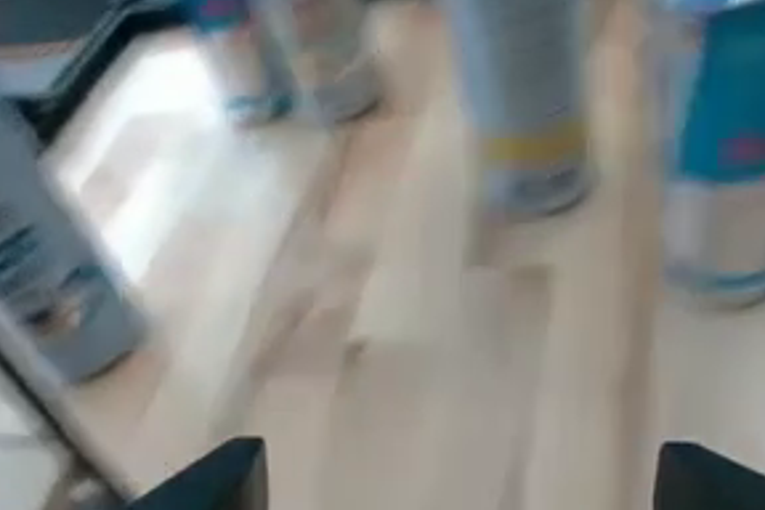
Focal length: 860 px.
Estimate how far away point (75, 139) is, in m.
0.590
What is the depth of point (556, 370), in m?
0.348
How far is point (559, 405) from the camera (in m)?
0.336
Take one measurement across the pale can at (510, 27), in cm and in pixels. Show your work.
Actual size ~ 5.5 cm
Edge pixels: (451, 32), (584, 23)
Size in pixels = sqrt((584 - 451)**2 + (32 - 23)**2) = 133 px
